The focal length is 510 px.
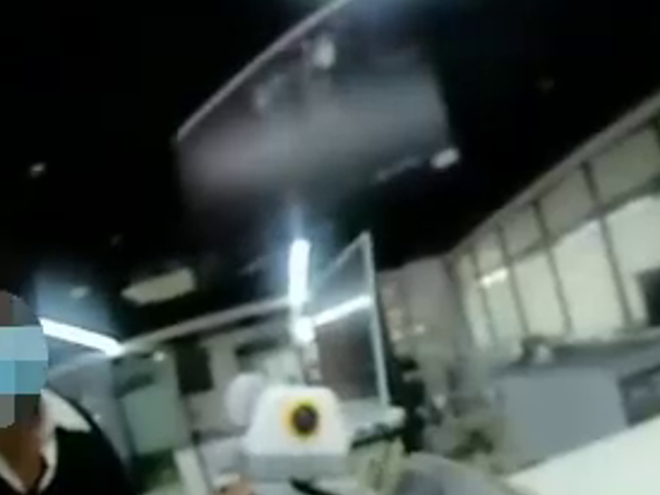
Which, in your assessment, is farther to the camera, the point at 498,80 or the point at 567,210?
the point at 567,210

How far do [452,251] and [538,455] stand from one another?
3383 mm

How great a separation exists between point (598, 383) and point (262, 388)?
80.69 inches

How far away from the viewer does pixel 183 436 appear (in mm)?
4427

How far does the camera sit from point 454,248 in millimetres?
5630

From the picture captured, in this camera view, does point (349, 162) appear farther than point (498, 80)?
No

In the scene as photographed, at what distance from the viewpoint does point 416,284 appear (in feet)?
18.338

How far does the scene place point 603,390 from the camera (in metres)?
1.915

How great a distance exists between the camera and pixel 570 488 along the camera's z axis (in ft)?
1.634

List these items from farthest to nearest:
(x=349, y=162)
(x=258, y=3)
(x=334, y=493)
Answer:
(x=258, y=3), (x=349, y=162), (x=334, y=493)

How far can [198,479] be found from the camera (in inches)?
153.95

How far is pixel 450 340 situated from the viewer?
17.646ft

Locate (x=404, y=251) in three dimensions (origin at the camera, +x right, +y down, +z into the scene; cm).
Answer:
(83.3, 4.2, 571.9)

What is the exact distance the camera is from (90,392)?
443.6cm

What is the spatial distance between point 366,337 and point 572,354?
2.097 metres

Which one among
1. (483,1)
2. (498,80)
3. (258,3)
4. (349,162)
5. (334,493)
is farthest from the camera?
(498,80)

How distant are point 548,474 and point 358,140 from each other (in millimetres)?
531

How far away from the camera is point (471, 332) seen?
539.3cm

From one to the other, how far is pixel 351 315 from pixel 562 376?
1.830m

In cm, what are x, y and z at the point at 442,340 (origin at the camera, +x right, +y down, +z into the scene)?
(122.9, 100.6, 538.4)

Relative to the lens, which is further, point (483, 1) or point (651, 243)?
point (651, 243)

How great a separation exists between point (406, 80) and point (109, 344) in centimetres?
477.2

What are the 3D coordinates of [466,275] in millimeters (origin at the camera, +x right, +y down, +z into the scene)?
(1519, 297, 5540)
